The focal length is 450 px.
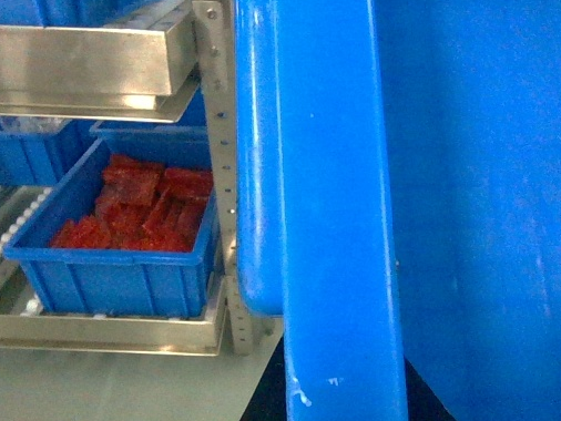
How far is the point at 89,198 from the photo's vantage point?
1026mm

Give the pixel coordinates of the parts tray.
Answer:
(129, 256)

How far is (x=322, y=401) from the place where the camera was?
6.0 centimetres

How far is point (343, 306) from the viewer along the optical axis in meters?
0.061

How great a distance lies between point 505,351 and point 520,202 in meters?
0.075

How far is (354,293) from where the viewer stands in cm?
6.2

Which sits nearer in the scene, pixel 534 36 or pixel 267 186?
pixel 267 186

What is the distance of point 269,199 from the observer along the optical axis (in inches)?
2.65

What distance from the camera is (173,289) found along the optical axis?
846 millimetres

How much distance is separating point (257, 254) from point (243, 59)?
0.110ft

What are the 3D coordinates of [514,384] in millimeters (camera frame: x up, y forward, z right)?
(-80, 197, 107)

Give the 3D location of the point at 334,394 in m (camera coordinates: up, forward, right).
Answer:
(-0.026, 0.060, 0.007)

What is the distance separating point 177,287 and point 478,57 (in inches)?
28.08

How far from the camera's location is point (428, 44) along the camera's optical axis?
23.6 cm

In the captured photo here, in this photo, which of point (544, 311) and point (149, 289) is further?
point (149, 289)

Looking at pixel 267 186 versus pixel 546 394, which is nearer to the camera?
pixel 267 186

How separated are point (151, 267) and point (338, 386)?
0.805 meters

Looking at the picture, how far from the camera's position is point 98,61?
50.5 centimetres
